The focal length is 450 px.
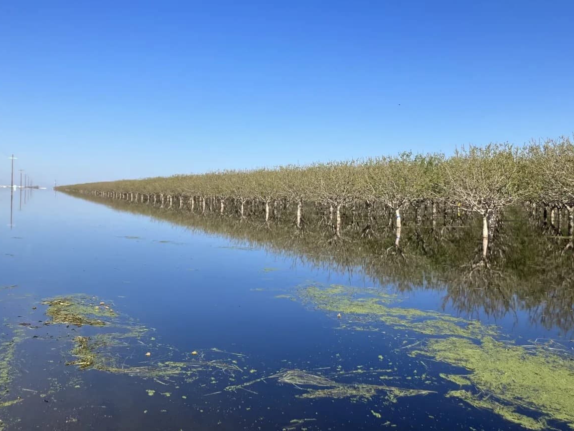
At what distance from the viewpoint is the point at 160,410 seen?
736 cm

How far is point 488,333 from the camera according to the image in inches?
476

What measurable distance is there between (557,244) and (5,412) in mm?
32481

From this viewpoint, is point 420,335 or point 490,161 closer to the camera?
point 420,335

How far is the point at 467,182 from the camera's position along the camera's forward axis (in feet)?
103

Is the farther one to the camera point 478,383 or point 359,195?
point 359,195

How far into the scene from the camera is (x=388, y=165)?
4881cm

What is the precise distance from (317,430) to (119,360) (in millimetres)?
4798

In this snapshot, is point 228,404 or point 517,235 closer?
point 228,404

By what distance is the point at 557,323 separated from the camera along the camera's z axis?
13.0m

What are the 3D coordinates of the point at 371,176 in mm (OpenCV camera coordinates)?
(9174, -4168, 48480)

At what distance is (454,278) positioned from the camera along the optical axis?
19.6 metres

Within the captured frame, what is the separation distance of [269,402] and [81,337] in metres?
5.70

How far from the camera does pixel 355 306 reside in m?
14.9

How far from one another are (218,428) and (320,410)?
1743 millimetres

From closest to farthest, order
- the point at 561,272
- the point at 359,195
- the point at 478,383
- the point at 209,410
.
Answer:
the point at 209,410
the point at 478,383
the point at 561,272
the point at 359,195

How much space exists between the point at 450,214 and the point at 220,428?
58637 mm

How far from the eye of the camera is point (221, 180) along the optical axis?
7744 cm

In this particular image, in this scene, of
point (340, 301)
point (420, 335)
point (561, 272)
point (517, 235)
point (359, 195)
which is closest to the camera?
point (420, 335)

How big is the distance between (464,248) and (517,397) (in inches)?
859

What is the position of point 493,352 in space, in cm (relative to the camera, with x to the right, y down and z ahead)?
(487, 322, 1057)

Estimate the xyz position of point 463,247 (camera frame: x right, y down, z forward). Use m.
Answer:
(11.62, 2.08, 29.51)

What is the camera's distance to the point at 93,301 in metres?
14.7
